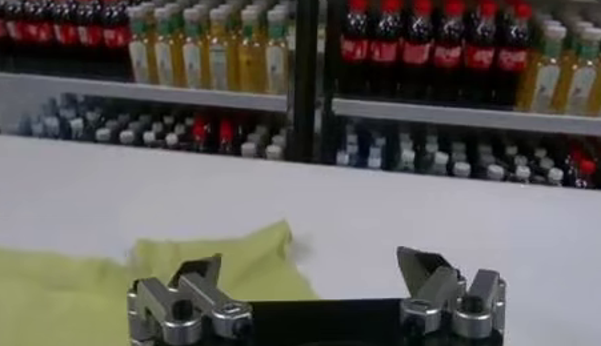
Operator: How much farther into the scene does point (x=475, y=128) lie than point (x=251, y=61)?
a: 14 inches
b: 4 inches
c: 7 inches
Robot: c
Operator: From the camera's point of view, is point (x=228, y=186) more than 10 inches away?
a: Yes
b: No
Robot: a
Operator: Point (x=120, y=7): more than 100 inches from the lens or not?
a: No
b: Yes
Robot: a
